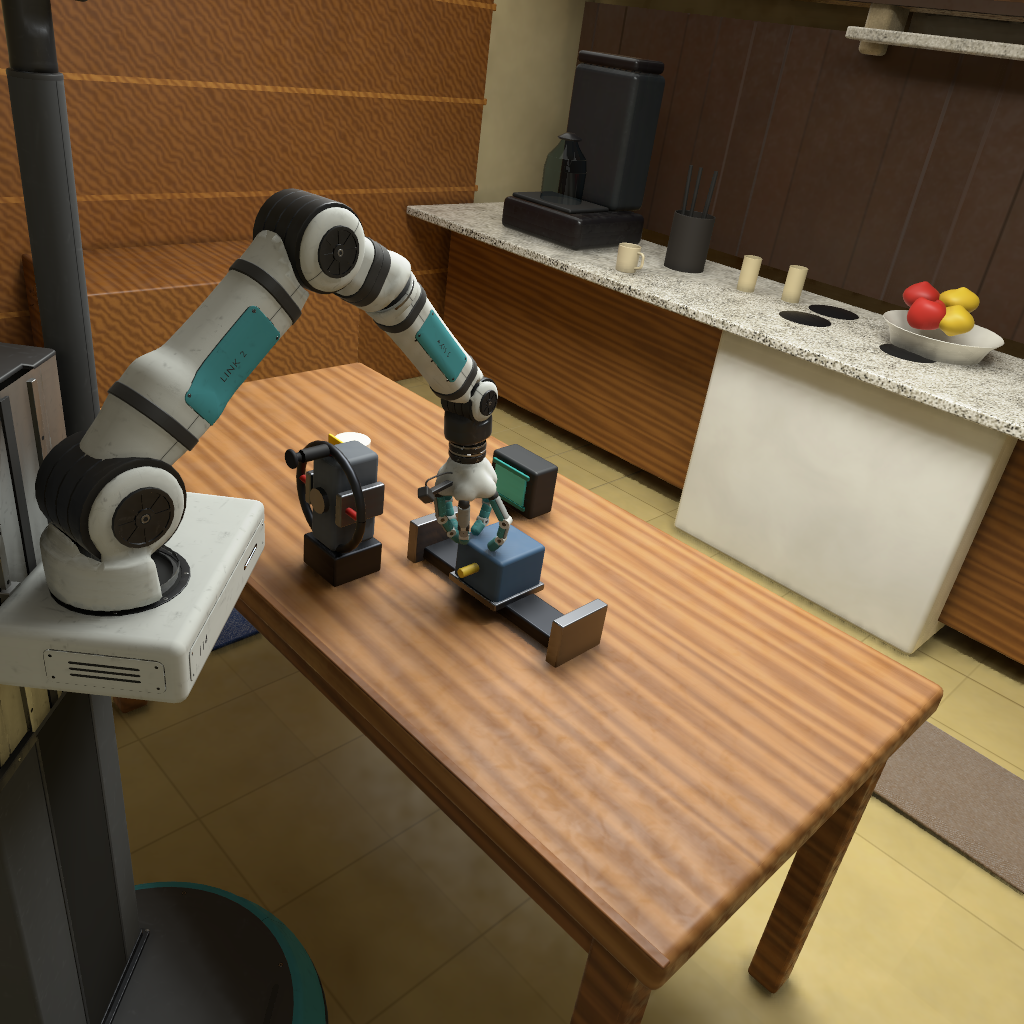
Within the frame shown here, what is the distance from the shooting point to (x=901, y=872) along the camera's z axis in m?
2.184

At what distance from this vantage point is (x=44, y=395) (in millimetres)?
976

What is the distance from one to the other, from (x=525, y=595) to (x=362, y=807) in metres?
0.949

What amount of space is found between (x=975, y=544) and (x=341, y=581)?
7.506 ft

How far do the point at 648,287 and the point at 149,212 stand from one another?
1.935 m

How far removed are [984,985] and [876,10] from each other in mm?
3299

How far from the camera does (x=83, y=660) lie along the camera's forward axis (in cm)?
89.8

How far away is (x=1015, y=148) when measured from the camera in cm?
318.7

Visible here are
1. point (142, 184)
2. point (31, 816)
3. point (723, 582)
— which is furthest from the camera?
point (142, 184)

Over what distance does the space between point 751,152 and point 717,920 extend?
3641 mm

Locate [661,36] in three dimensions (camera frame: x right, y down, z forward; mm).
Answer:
(695, -2209, 4081)

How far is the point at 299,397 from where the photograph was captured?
220.1 centimetres

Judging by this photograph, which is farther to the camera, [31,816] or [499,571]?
[499,571]

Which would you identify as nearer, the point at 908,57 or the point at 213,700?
the point at 213,700

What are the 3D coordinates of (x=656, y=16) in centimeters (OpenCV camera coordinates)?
(67.0, -229.8, 407.3)

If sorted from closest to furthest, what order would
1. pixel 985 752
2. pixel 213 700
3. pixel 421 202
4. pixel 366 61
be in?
pixel 213 700
pixel 985 752
pixel 366 61
pixel 421 202

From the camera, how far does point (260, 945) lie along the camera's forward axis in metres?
1.532

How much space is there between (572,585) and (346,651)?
449 mm

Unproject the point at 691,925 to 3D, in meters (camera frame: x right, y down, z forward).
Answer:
(0.208, 0.479, 1.017)

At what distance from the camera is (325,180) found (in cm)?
383.2

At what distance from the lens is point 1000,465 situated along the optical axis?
2.709 metres

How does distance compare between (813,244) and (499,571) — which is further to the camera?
(813,244)

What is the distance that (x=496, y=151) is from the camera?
4527mm
